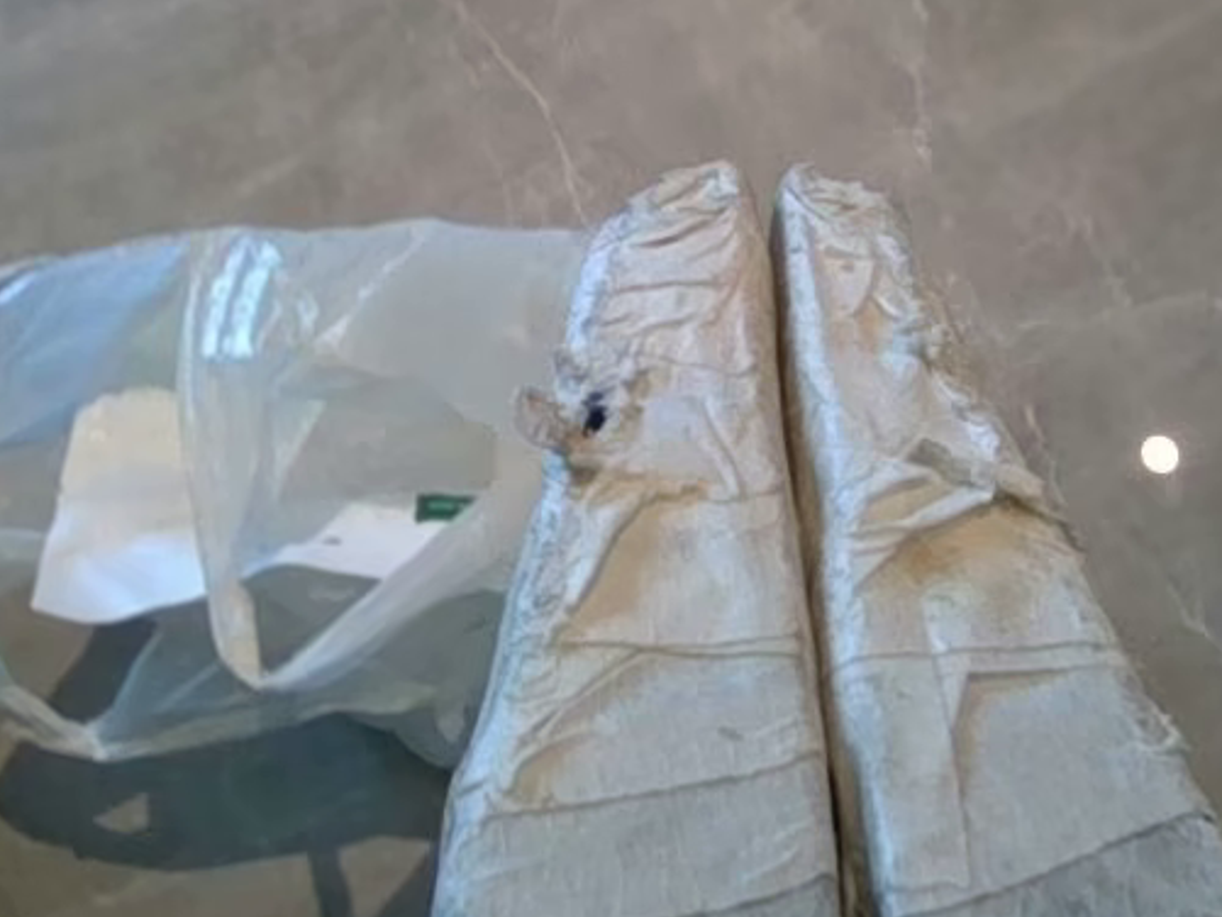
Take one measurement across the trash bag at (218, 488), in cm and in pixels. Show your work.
Actual size: about 20.0 cm
Opposite edges: (217, 741), (220, 231)
Size in pixels = sqrt((220 - 217)^2 + (741 - 231)^2) = 510 px
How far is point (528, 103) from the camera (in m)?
0.87
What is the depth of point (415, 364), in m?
0.55
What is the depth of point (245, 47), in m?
0.89
